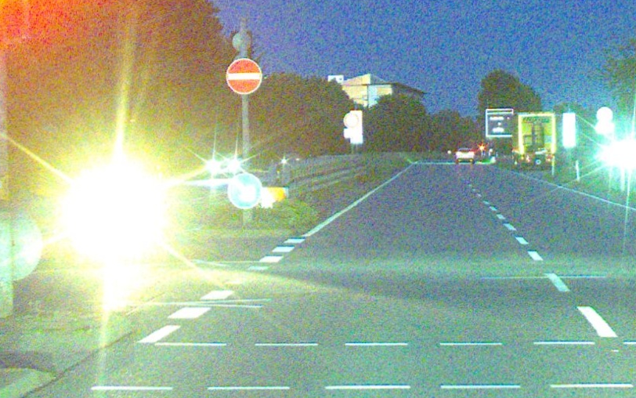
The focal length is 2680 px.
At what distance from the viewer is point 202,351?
19.6 m

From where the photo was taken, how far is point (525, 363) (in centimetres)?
1827

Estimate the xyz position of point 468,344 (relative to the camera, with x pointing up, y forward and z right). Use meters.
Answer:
(-1.09, 20.30, 1.14)

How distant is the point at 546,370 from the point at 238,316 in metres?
6.25

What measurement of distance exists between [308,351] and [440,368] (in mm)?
1810

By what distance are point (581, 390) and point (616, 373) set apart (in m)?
1.18

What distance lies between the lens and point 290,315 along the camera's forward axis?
77.8 ft

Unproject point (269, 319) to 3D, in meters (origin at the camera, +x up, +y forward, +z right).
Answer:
(-1.04, 23.49, -0.42)

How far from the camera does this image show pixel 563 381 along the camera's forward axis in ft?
55.7

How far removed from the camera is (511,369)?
58.8ft

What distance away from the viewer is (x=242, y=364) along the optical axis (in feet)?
59.9

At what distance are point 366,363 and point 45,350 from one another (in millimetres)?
2493

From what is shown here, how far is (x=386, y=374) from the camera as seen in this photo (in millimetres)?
17576

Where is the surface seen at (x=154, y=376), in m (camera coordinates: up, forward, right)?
(-1.14, 17.46, -1.06)

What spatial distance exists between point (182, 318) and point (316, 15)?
73.9ft

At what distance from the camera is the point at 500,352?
761 inches

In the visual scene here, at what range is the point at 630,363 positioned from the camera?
1823 cm

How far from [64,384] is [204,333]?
4.80m
